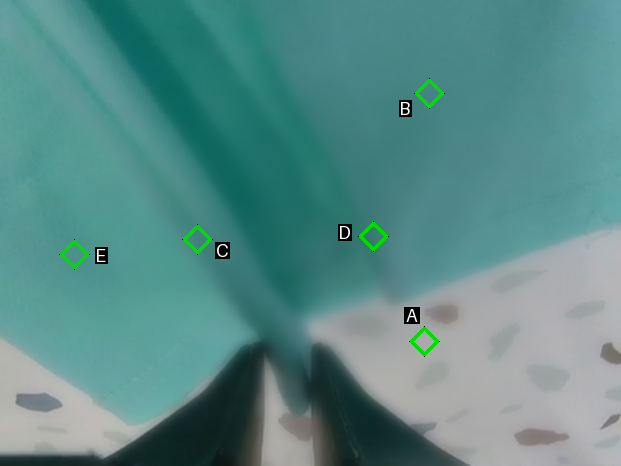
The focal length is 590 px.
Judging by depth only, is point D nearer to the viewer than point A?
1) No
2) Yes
2)
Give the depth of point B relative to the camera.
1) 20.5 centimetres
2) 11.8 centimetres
2)
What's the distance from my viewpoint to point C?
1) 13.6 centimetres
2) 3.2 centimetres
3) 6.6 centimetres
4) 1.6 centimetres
1)
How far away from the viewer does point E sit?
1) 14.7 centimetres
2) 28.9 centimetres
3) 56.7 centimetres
1)
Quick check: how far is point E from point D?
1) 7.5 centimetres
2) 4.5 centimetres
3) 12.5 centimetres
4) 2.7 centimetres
1)
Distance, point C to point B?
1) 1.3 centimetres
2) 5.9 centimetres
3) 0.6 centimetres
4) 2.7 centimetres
2)
